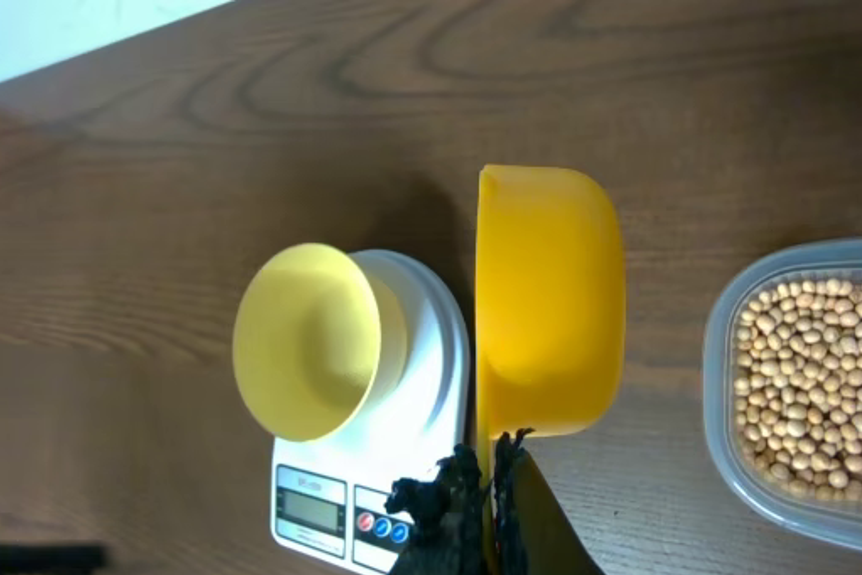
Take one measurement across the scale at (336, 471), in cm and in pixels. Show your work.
True span ≈ 21.8 cm
Opposite edges: (320, 559), (436, 277)
Span in the image = √((436 - 320)² + (559 - 277)²) = 305 px
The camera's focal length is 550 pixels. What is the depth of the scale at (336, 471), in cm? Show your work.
Depth = focal length · true span / span in the image = 550 · 21.8 / 305 = 39.3 cm
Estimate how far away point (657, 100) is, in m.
0.331
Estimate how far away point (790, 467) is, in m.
0.230
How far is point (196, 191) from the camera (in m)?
0.521
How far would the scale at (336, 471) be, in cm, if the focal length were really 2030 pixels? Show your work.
Depth = focal length · true span / span in the image = 2030 · 21.8 / 305 = 145.1 cm
